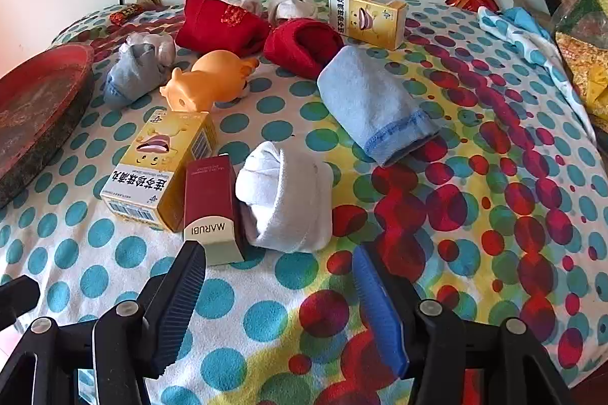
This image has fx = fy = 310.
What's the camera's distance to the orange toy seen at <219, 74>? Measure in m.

0.238 m.

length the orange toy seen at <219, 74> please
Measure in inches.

3.3 in.

